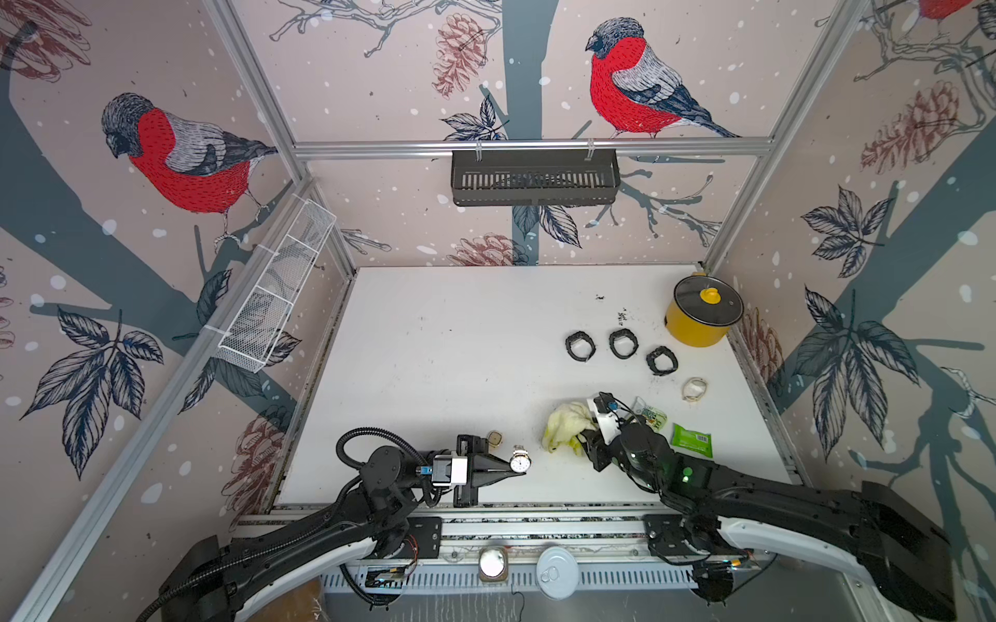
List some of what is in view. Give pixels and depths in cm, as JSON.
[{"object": "glass spice jar silver lid", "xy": [493, 559], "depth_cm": 63.5}, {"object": "black hanging wire basket", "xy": [504, 178], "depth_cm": 108.3}, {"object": "yellow pot with glass lid", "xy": [701, 309], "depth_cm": 98.5}]
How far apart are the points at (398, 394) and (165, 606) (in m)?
0.537
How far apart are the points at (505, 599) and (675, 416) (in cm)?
53.7
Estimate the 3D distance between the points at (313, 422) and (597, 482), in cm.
69.1
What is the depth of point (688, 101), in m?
0.890
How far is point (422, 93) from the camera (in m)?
0.876
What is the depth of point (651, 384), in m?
0.972
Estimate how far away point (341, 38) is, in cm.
78.4
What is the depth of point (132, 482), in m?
0.500
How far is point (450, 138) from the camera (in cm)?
96.4
